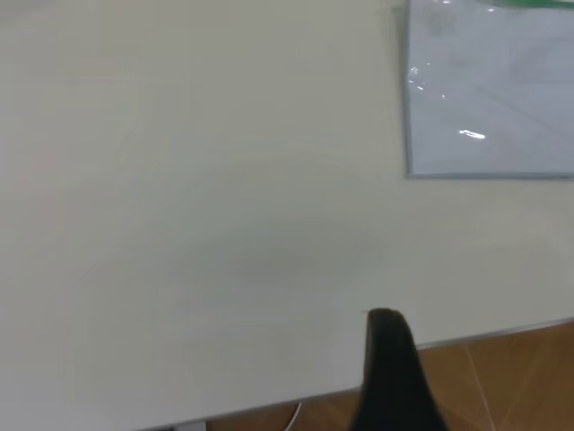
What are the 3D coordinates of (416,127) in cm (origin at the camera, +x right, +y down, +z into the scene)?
(12.5, -9.5, 55.8)

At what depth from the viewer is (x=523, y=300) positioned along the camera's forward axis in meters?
0.488

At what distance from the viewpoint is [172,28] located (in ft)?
2.042

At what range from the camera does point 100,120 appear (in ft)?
1.872

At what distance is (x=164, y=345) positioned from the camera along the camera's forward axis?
0.474m

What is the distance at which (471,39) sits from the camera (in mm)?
603

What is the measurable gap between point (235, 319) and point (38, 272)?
0.186m

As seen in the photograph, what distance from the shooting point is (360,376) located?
461 millimetres

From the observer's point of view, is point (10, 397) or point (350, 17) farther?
point (350, 17)

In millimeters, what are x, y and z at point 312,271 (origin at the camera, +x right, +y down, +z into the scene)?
(18, 45, 500)

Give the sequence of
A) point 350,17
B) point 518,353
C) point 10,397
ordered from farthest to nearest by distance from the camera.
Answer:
point 518,353, point 350,17, point 10,397

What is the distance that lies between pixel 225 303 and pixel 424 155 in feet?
0.796

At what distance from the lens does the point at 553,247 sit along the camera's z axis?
1.665 feet

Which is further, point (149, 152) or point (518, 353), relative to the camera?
point (518, 353)

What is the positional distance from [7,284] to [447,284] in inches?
15.52

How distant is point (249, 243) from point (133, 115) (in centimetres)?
19.1

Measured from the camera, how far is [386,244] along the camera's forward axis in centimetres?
51.0

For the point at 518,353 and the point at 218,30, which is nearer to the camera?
the point at 218,30

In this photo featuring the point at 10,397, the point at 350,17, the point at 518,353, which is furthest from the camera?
the point at 518,353

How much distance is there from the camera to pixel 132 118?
571mm

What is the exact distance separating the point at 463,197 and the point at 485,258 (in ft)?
0.205

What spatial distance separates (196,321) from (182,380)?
0.050m

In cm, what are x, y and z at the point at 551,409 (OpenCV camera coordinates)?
(60.6, 44.2, 130.3)
